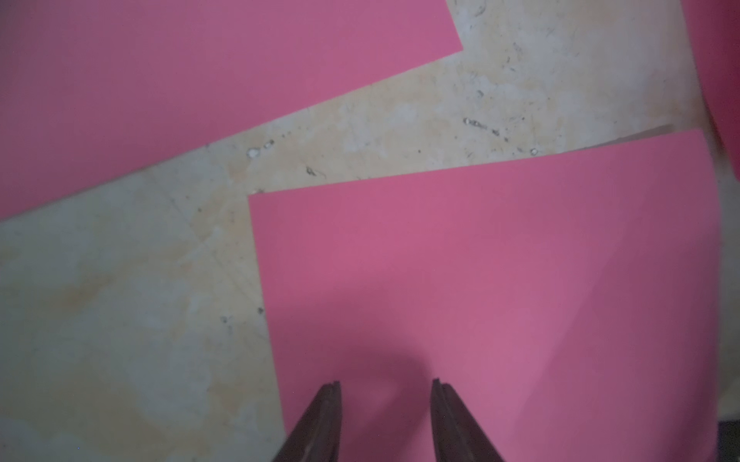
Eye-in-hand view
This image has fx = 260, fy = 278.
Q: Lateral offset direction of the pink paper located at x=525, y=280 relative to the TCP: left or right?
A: right
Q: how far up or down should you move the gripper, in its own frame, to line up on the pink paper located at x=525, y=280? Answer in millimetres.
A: 26mm up
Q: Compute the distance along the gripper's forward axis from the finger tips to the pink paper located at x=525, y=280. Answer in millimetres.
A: 26mm
